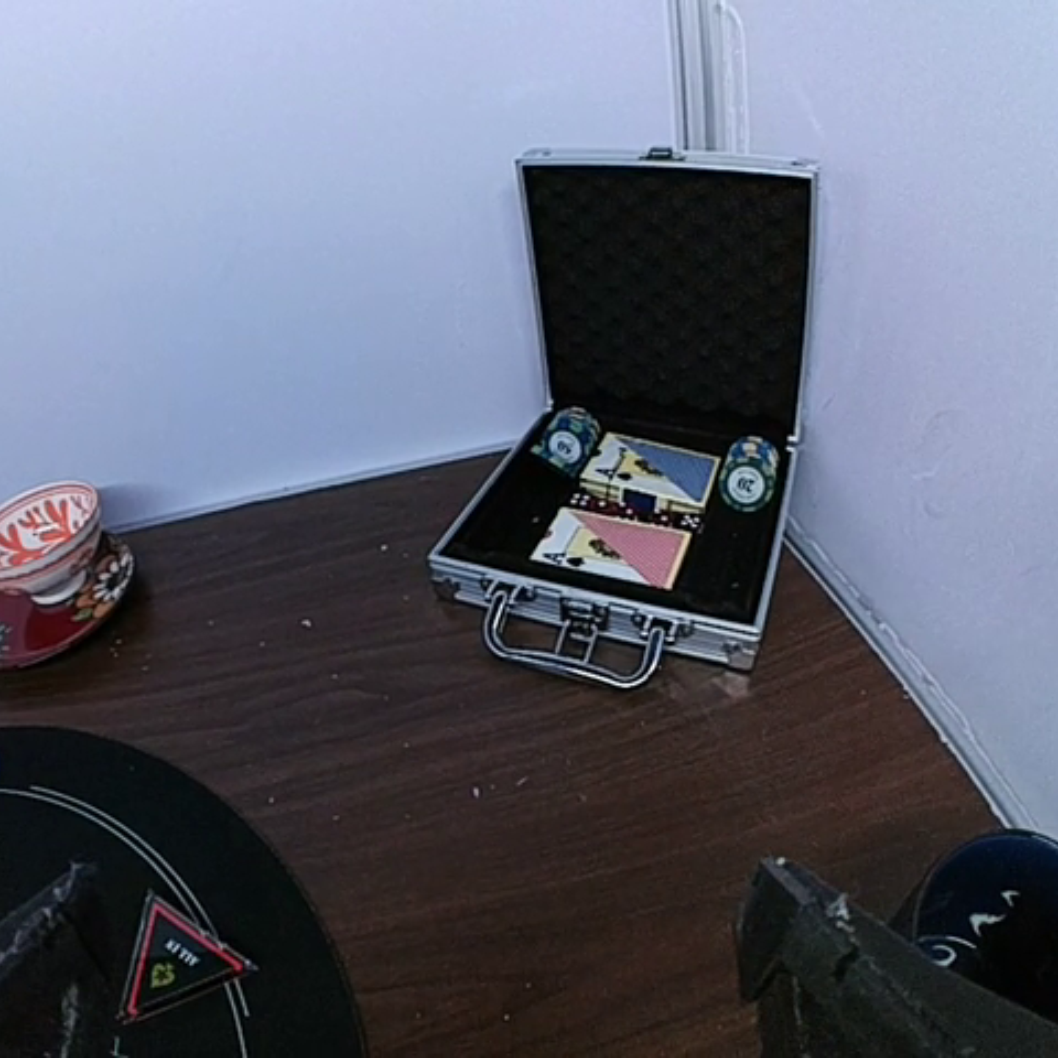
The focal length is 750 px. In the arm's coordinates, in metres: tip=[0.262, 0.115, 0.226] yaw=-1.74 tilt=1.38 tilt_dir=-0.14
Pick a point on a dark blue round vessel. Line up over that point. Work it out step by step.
Dark blue round vessel: pixel (1006, 926)
Going straight down, the gripper lands: below the picture
Gap right in the picture: about 0.206 m
Gap up in the picture: about 0.031 m
Picture right, in the arm's axes = (cos(yaw), sin(yaw)) = (cos(-1.74), sin(-1.74)) = (-0.168, -0.986)
Picture up, in the arm's axes = (-sin(yaw), cos(yaw)) = (0.986, -0.168)
Move = gap right * picture right + gap up * picture up = 0.206 * (-0.168, -0.986) + 0.031 * (0.986, -0.168) = (-0.004, -0.208) m
Target = tip + move = (0.262, 0.115) + (-0.004, -0.208) = (0.258, -0.093) m
Length of the move = sqrt((-0.004)^2 + (-0.208)^2) = 0.208 m
Lined up before the move (within 0.02 m)? 0.208 >= 0.02, so no
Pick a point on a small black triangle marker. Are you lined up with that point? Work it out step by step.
Small black triangle marker: pixel (175, 957)
Going straight down, the gripper lands: below the picture
Gap right in the picture: about -0.150 m
Gap up in the picture: about 0.080 m
Picture right, in the arm's axes = (cos(yaw), sin(yaw)) = (cos(-1.74), sin(-1.74)) = (-0.168, -0.986)
Picture up, in the arm's axes = (-sin(yaw), cos(yaw)) = (0.986, -0.168)
Move = gap right * picture right + gap up * picture up = -0.150 * (-0.168, -0.986) + 0.080 * (0.986, -0.168) = (0.104, 0.134) m
Target = tip + move = (0.262, 0.115) + (0.104, 0.134) = (0.366, 0.249) m
Length of the move = sqrt(0.104^2 + 0.134^2) = 0.170 m
Lined up (within 0.02 m)? 0.170 >= 0.02, so no
